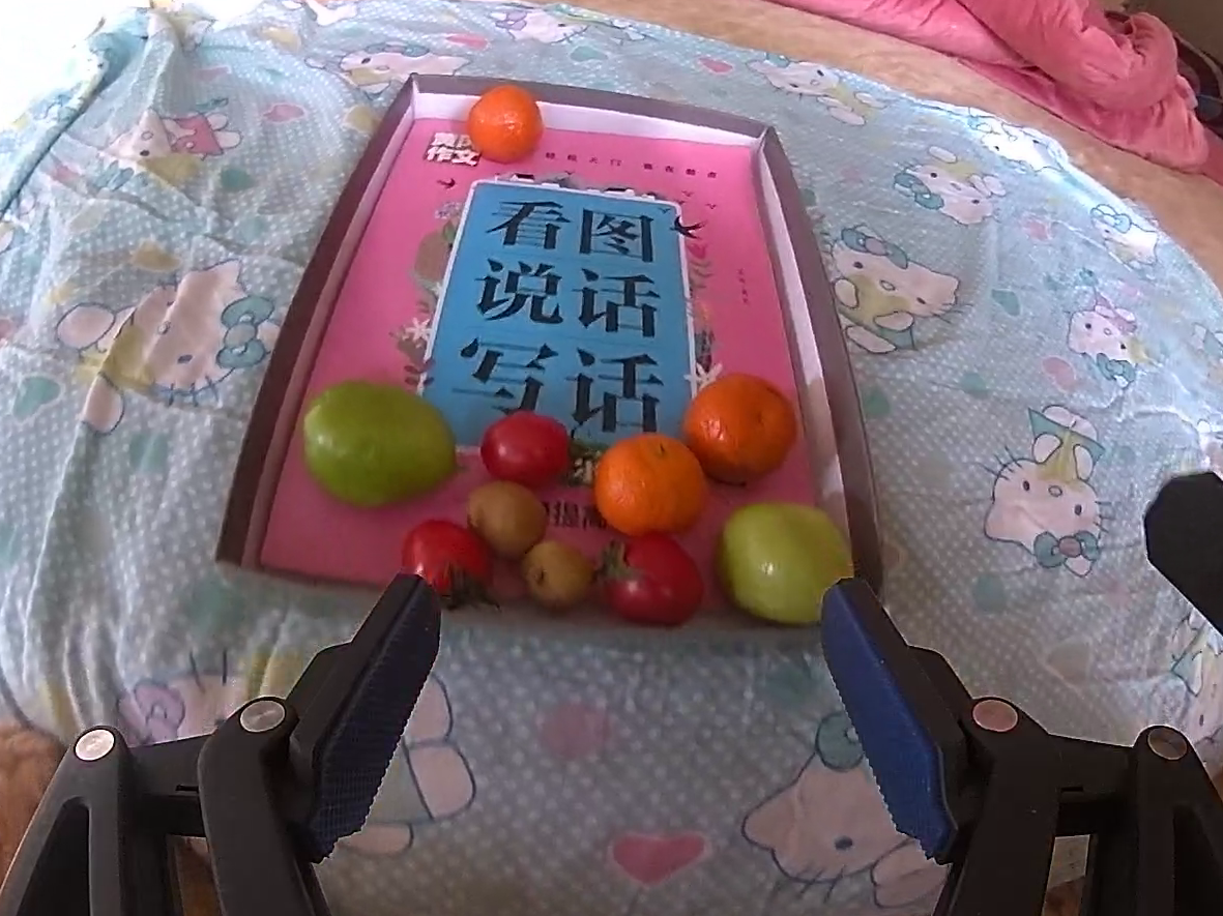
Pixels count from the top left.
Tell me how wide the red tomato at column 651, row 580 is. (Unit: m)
0.032m
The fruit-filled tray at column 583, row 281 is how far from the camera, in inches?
11.5in
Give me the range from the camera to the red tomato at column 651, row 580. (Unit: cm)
19.4cm
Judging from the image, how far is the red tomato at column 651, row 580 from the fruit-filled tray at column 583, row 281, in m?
0.154m
